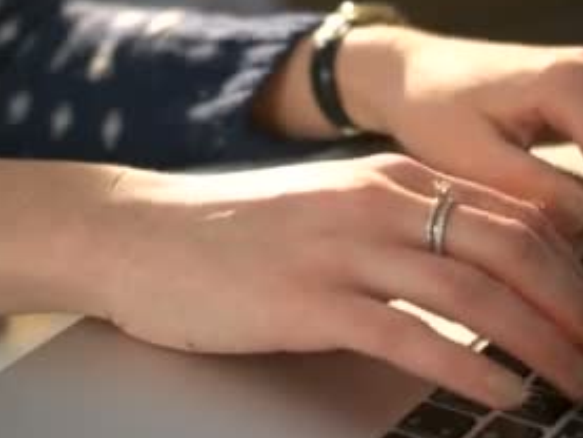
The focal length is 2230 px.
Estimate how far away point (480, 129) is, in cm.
72.1
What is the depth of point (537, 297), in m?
0.617
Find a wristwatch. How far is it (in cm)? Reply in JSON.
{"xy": [333, 47], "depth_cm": 78.6}
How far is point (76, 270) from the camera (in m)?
0.647
